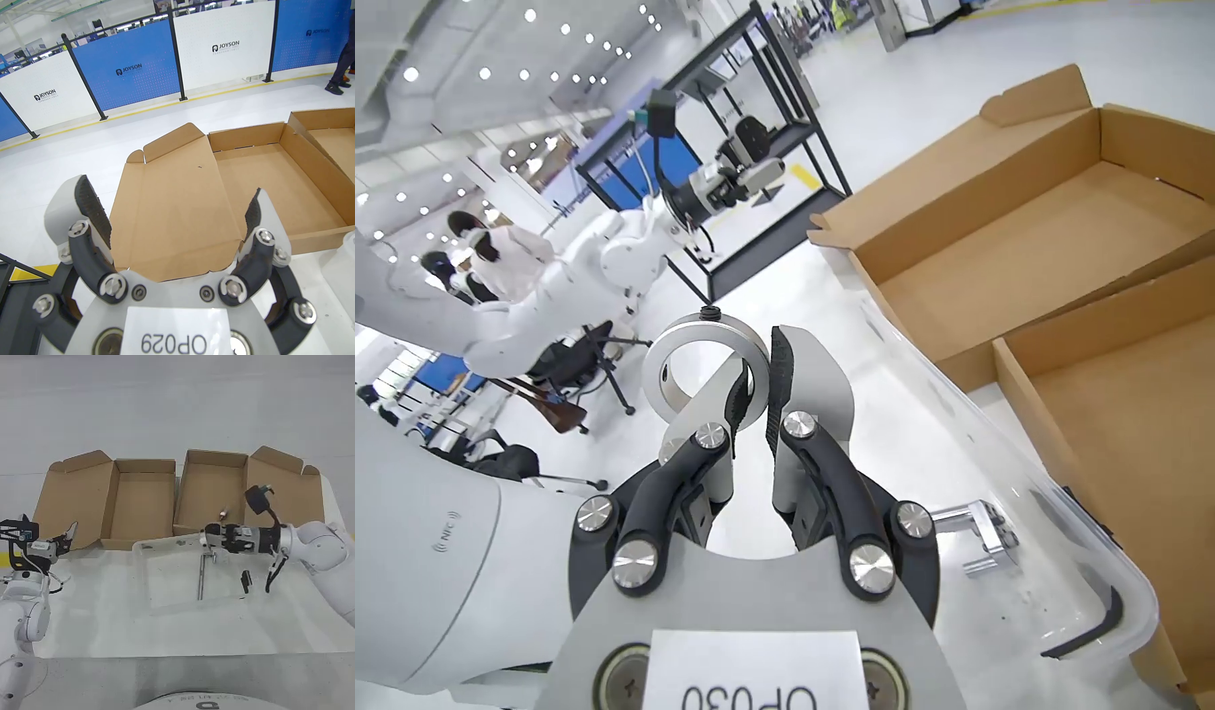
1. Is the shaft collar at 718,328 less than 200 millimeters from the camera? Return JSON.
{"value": true}
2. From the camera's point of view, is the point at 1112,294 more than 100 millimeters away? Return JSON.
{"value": true}
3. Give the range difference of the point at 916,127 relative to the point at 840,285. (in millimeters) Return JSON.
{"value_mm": 1660}
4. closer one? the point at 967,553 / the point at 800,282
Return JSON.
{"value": "point at 967,553"}
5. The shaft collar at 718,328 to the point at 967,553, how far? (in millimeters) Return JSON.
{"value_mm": 252}
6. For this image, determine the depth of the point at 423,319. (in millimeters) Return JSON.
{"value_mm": 442}
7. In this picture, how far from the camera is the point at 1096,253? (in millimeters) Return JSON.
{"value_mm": 296}
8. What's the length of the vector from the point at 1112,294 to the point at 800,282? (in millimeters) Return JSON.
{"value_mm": 412}
